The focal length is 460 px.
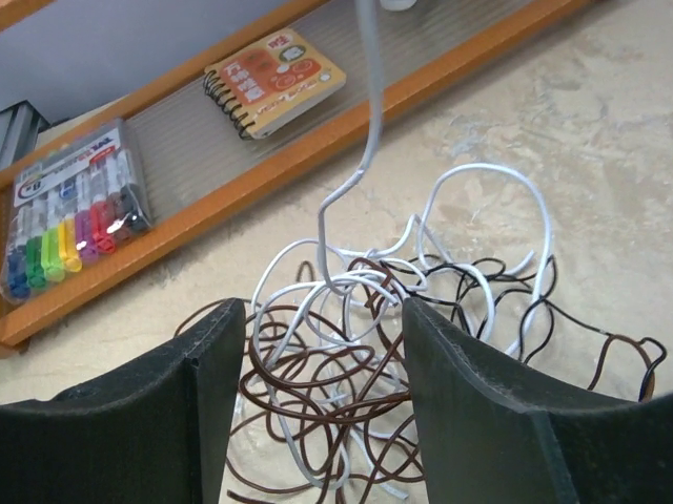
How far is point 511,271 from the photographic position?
0.780ft

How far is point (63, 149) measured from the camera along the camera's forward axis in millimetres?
361

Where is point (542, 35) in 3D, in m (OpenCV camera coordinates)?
(0.146, -0.154, 0.327)

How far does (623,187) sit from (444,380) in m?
0.21

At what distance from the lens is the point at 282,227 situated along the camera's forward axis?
0.30m

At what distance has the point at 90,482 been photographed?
0.183 feet

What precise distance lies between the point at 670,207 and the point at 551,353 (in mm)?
101

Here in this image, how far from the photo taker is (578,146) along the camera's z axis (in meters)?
0.27

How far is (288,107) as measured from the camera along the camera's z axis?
31.4cm

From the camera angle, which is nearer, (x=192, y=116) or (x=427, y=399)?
(x=427, y=399)

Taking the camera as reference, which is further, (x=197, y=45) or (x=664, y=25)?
(x=197, y=45)

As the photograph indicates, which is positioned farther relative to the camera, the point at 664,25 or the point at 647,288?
the point at 664,25

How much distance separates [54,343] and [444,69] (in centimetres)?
31.5

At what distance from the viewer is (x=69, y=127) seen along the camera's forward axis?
17.48 inches

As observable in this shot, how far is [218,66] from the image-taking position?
1.217 feet

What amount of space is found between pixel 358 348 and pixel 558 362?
3.67 inches

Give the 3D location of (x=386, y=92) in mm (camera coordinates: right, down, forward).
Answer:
(33, -105, 302)

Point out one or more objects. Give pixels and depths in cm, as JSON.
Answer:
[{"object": "small spiral notebook", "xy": [278, 74], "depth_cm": 34.0}]
